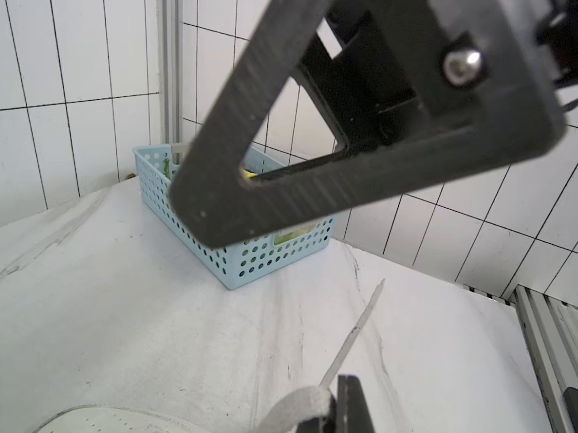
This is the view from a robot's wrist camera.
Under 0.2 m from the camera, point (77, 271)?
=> no
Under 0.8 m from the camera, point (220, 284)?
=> yes
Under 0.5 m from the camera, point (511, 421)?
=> yes
